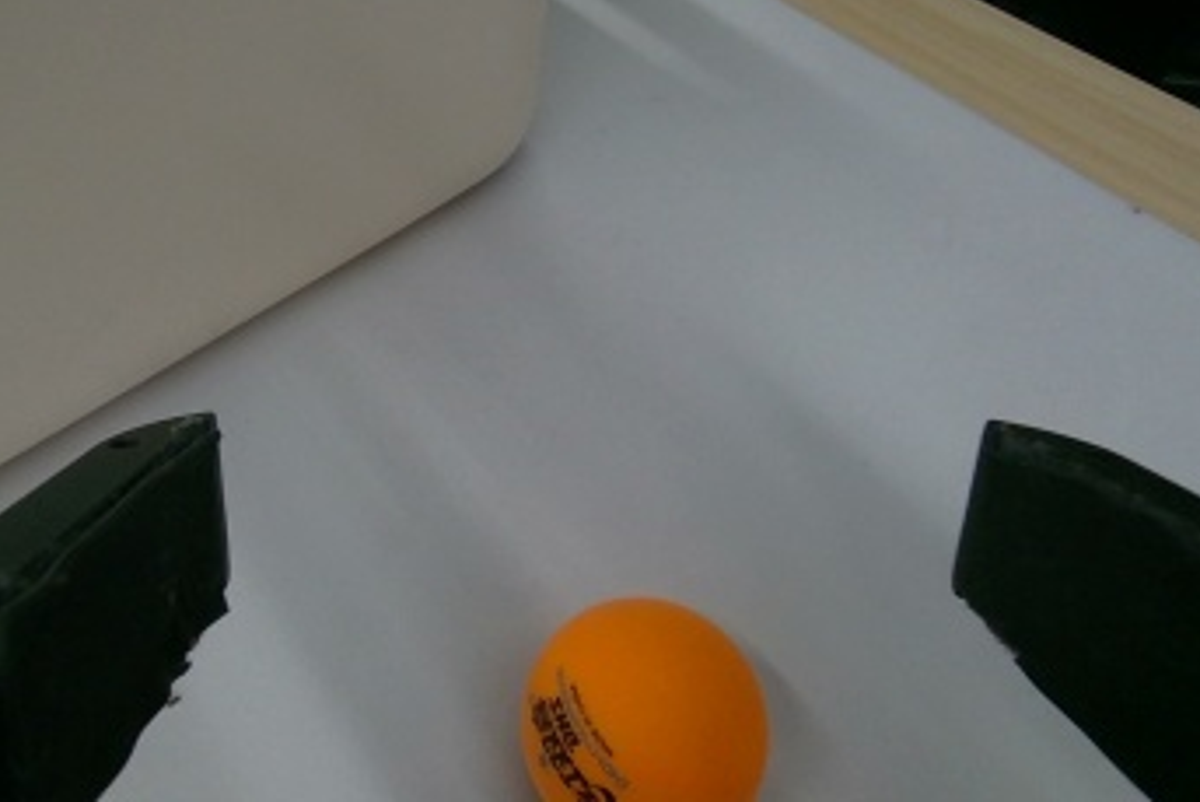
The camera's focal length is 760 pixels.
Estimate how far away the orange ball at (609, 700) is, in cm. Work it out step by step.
Actual span ~ 3.9 cm
Endpoints: (523, 700), (764, 700)
Span in pixels = 764 - 523 = 241 px
Distance = focal length * actual span / span in pixels = 760 * 3.9 / 241 = 12.3 cm
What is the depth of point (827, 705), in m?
0.147
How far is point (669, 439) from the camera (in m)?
0.179
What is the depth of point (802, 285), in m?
0.204
